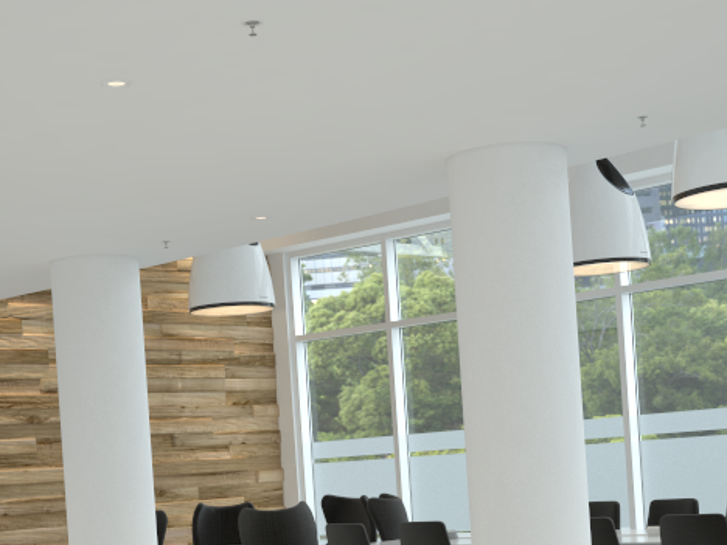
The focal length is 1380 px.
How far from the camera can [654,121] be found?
7.34 metres

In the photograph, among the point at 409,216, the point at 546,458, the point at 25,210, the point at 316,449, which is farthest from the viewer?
the point at 316,449

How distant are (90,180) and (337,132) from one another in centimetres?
153

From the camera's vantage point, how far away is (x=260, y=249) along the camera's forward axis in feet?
45.6

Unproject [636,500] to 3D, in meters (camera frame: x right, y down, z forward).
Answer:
(2.95, 2.46, 14.82)

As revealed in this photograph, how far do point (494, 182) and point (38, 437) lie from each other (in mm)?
9257

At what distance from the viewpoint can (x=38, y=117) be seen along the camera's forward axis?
6354 millimetres

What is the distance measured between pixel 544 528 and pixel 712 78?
2419mm

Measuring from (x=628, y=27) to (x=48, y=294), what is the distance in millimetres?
11160

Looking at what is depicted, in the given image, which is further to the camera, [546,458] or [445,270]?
[445,270]

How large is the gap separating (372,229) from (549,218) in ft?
30.7

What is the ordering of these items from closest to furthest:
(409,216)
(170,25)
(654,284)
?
1. (170,25)
2. (654,284)
3. (409,216)

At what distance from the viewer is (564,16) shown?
5524 mm

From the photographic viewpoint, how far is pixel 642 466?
49.1 feet

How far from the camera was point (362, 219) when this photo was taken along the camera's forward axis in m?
17.0

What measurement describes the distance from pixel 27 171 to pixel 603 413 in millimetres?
9342

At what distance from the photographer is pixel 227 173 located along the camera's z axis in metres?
7.77

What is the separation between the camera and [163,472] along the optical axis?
1649 centimetres

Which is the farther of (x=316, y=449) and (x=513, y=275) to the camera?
(x=316, y=449)

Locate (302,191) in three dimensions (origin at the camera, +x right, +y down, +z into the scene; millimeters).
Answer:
(-370, -475, 8424)

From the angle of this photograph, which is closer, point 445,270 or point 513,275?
point 513,275

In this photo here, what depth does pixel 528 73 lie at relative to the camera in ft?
20.6

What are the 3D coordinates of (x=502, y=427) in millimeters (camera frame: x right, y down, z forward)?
(747, 831, 7385)
